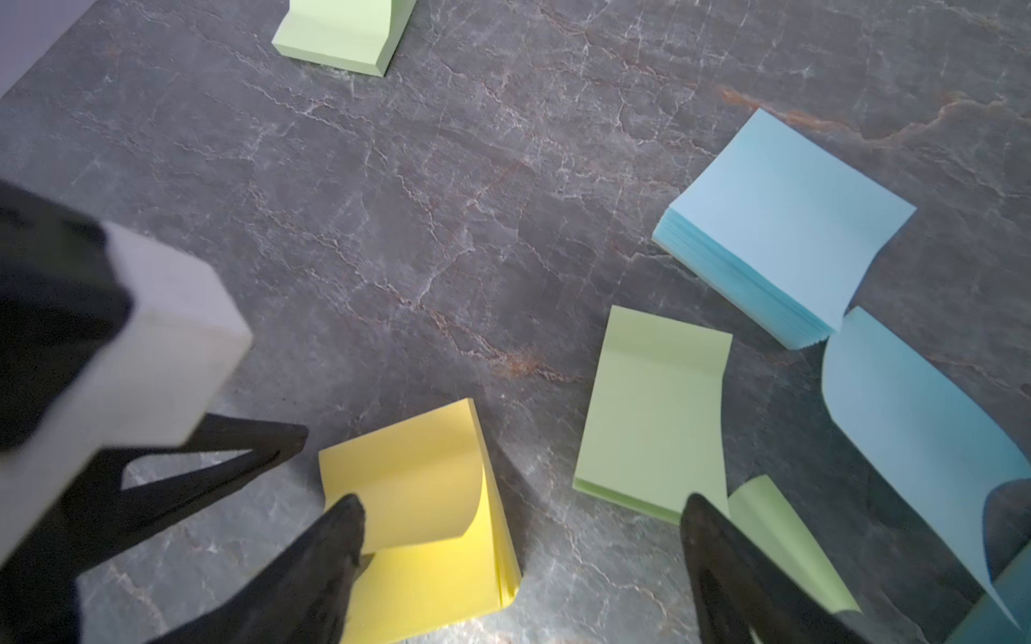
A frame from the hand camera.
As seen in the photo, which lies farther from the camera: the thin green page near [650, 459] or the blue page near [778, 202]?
The blue page
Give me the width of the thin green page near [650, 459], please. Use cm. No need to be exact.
Around 5 cm
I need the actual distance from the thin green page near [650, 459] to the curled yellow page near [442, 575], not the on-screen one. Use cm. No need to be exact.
Around 10 cm
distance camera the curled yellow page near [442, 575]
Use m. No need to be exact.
Around 0.15 m
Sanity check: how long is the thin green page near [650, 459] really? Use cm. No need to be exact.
Around 7 cm
